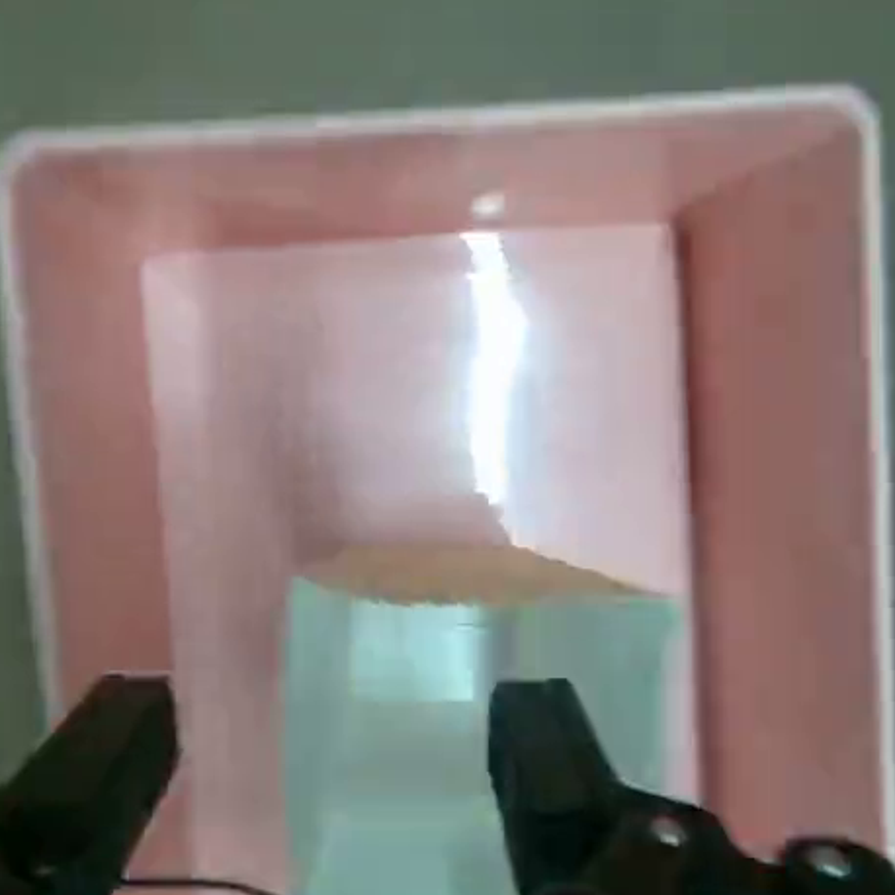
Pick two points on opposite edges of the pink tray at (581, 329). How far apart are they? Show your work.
Real span ≈ 23.8 cm
Opposite edges: (26, 515), (885, 469)
Span in pixels = √((885 − 26)² + (515 − 469)²) = 860 px
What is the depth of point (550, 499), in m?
0.31
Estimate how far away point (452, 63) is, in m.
0.30
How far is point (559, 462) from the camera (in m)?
0.31
